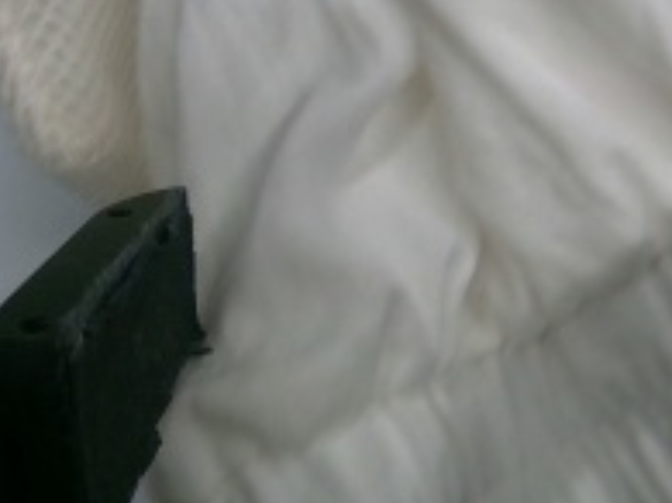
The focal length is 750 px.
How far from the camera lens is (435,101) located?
0.149 m

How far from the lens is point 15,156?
0.206 meters

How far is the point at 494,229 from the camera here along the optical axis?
147 mm

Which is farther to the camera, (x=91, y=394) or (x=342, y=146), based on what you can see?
(x=342, y=146)

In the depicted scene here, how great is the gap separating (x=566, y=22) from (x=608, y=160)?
3.2 centimetres

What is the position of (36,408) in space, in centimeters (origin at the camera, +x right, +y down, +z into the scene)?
(-2.7, 1.4, 7.0)

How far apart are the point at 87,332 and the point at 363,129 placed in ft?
0.261

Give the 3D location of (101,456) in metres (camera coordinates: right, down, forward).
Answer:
(-0.022, 0.020, 0.076)

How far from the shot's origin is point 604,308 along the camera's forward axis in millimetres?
153

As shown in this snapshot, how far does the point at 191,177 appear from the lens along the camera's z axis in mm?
131

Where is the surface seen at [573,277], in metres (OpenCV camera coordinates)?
(0.048, 0.005, 0.149)

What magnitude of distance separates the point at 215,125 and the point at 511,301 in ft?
0.224

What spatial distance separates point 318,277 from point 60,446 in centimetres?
6.7

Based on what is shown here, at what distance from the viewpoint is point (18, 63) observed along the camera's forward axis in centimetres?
14.2

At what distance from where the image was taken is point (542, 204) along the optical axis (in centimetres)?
14.7

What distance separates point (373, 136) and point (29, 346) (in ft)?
0.283

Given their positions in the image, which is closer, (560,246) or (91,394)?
(91,394)

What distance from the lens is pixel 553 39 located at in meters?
0.154

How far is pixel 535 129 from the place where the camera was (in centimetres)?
14.6
